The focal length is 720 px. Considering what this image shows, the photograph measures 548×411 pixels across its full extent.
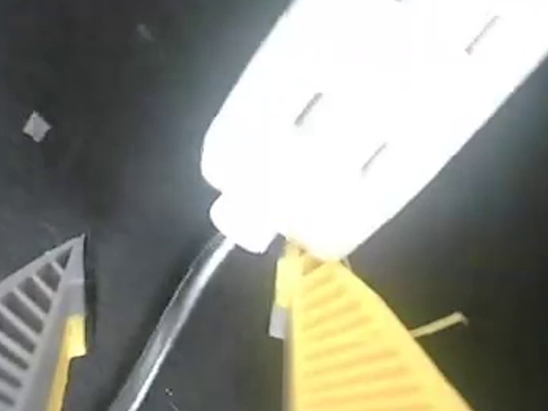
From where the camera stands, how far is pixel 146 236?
0.128 meters

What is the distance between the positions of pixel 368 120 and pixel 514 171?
40 millimetres

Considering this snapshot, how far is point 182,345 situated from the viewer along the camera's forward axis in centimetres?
13.7

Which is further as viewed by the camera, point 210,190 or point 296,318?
point 210,190

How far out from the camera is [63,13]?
11.2 centimetres

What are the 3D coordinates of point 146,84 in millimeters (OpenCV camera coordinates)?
(-21, -20, 118)

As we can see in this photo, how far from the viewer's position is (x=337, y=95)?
0.328 ft

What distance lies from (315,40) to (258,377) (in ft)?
0.231

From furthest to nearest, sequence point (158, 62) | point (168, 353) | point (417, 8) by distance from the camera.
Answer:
point (168, 353) → point (158, 62) → point (417, 8)

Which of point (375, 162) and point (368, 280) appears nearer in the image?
point (375, 162)

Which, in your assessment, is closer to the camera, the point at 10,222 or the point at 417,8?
the point at 417,8

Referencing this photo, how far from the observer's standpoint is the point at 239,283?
0.437 feet

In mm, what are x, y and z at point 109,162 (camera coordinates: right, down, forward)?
(-28, -7, 122)

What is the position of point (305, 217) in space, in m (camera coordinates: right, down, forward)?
(0.005, 0.002, 0.109)

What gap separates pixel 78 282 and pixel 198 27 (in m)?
0.045

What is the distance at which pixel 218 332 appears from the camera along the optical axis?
0.448 ft

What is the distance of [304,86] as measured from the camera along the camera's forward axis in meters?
0.100

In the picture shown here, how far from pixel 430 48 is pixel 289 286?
0.040m

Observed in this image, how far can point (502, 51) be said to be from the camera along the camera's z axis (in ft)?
0.318

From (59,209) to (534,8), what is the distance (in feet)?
0.264

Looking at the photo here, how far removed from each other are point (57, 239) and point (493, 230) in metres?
0.077

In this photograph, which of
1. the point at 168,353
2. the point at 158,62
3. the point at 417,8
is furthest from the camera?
the point at 168,353

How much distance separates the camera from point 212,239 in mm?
129
